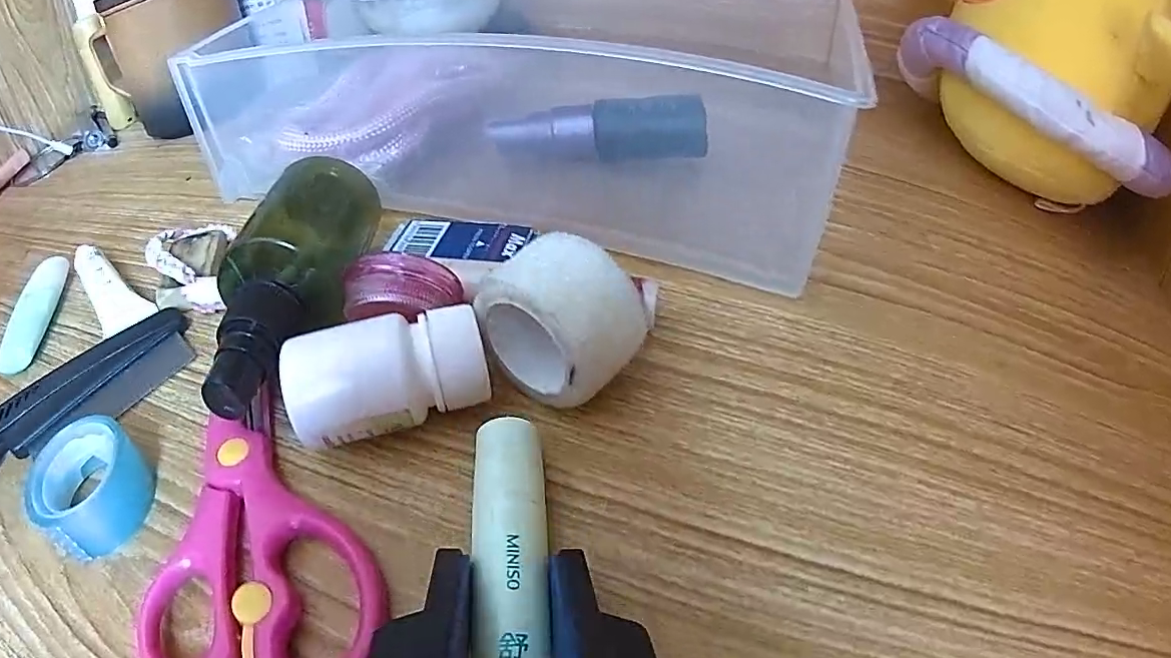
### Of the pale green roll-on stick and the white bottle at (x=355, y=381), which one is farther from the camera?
Looks like the white bottle.

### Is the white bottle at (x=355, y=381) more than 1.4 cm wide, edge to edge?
yes

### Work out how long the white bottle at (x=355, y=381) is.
Somewhere around 5.0 cm.

